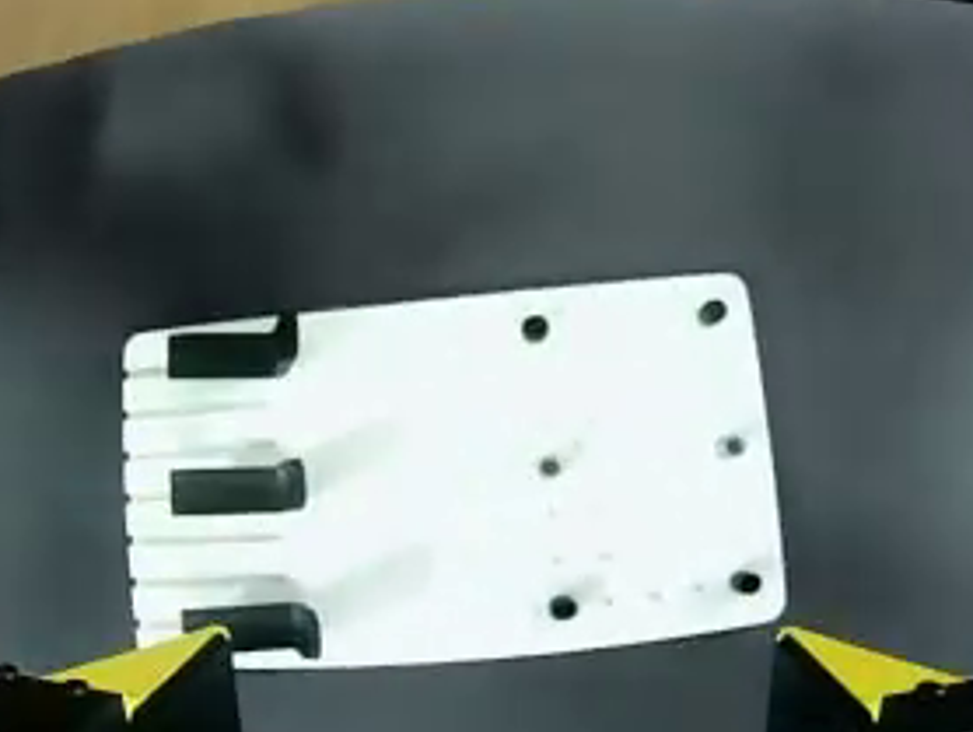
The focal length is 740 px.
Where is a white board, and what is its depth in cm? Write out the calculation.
Position in the image: (537, 464)
Edge pixels: (433, 302), (466, 658)
Apparent size = sqrt((466 - 433)^2 + (658 - 302)^2) = 358 px
True size ≈ 15.7 cm
Depth = focal length * true size / apparent size = 740 * 15.7 / 358 = 32.5 cm
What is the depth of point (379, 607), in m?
0.31
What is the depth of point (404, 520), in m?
0.31
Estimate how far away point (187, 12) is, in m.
1.21
